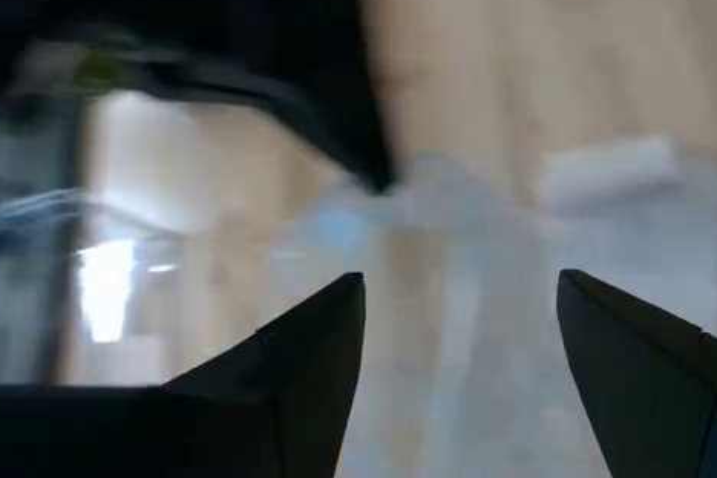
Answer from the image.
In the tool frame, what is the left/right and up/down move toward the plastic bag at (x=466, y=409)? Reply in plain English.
0.9 inches to the right and 8.0 inches down, roughly.
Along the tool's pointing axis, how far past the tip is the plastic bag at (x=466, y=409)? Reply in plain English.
Approximately 7.5 inches.
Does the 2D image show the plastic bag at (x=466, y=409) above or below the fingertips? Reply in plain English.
In the 2D image, the plastic bag at (x=466, y=409) is below the fingertips.
